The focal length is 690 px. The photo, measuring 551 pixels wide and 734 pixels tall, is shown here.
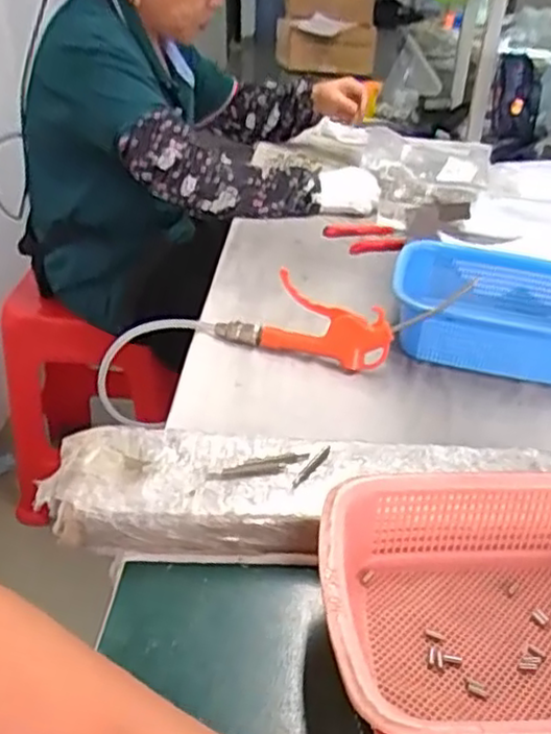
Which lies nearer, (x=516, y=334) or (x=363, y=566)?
(x=363, y=566)

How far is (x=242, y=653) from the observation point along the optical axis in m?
0.43

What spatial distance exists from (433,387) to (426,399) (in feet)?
0.10

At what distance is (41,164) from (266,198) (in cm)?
37.0

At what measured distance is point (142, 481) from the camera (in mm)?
529

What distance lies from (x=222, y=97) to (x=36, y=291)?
50.3 centimetres

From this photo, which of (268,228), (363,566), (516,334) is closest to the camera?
(363,566)

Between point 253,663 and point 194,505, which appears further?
point 194,505

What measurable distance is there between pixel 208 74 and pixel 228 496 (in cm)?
110.2

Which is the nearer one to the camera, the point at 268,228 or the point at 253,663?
the point at 253,663

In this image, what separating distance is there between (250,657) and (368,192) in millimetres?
898

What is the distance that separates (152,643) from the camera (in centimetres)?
44.5

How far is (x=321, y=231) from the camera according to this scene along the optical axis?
1.11 m

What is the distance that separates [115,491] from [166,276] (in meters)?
0.82

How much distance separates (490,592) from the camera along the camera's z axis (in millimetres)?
487

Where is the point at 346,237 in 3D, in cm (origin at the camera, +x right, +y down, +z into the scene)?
(11.1, -17.7, 110.2)

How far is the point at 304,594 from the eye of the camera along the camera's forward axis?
485 mm

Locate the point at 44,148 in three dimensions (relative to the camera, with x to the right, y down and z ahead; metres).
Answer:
(-0.344, -0.309, 1.230)

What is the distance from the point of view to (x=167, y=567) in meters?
0.50

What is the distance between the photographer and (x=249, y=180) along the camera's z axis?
113.2 cm

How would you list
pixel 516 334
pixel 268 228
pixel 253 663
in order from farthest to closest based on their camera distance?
pixel 268 228 > pixel 516 334 > pixel 253 663

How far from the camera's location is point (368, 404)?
708mm

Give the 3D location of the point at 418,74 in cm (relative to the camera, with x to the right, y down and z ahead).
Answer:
(33.1, -61.7, 173.0)
